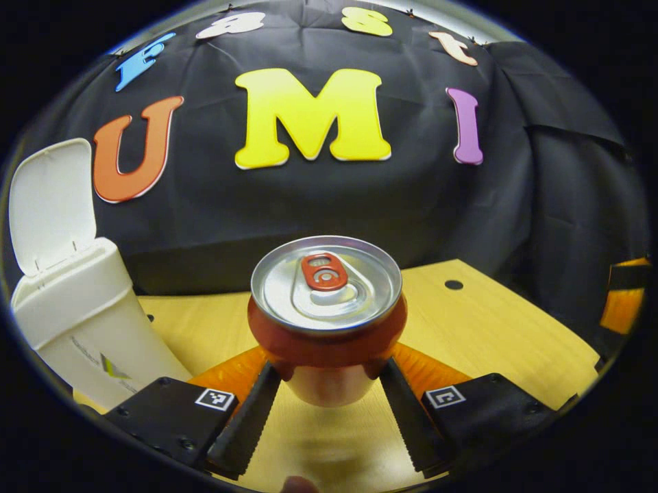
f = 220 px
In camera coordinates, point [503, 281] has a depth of 61.9 cm.
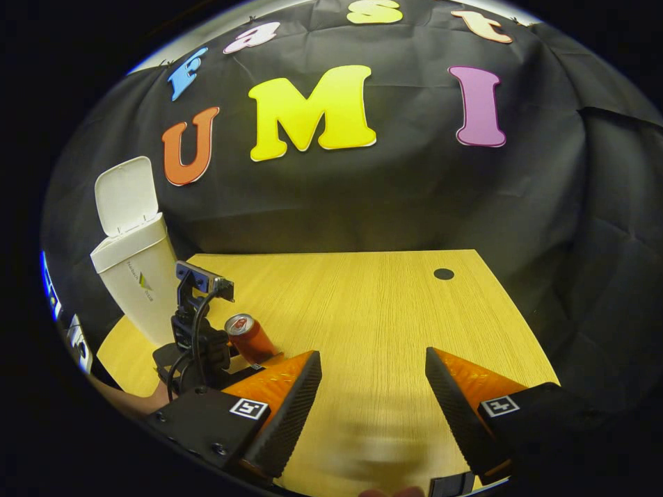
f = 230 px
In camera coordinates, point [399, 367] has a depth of 30.1 cm.
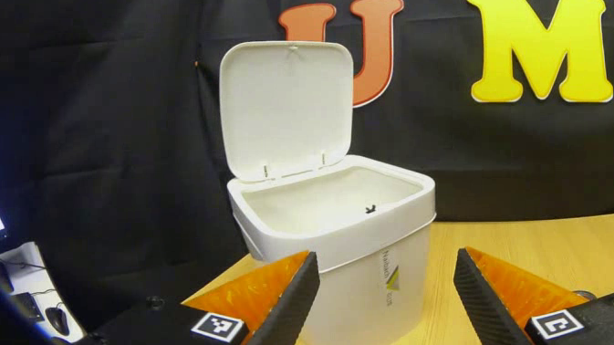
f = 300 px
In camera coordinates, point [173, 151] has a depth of 76.9 cm.
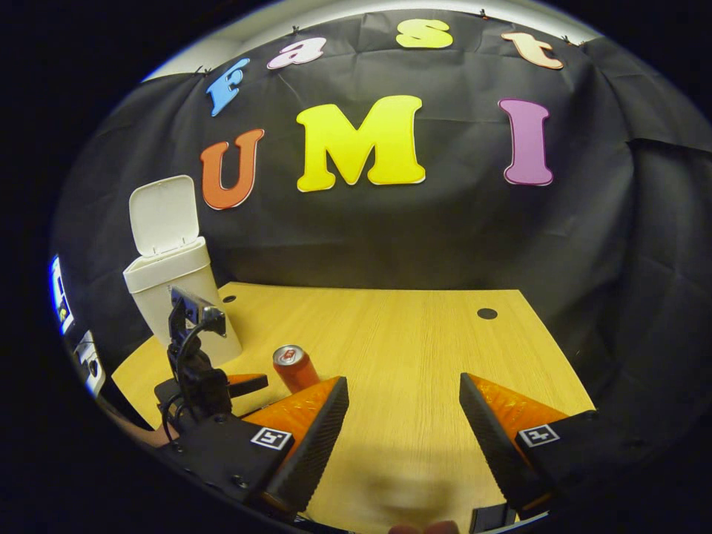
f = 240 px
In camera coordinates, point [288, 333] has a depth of 55.8 cm.
